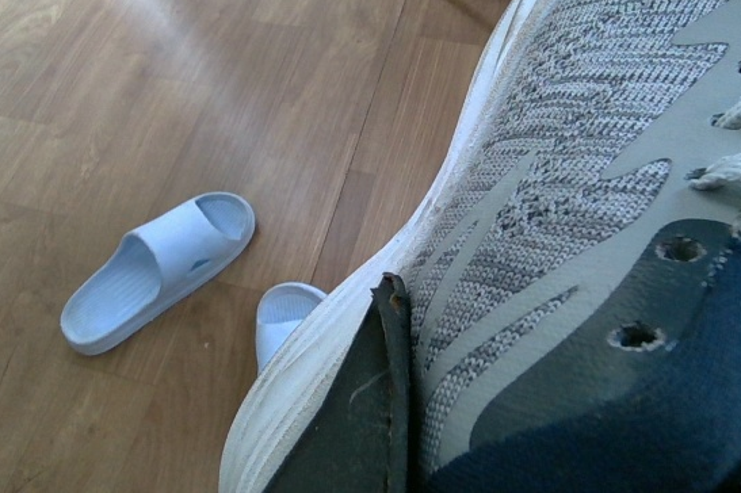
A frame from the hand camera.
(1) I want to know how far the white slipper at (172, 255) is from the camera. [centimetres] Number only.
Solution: 59.0
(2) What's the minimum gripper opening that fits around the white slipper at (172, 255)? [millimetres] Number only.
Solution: 95
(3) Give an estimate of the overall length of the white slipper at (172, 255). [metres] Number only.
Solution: 0.243
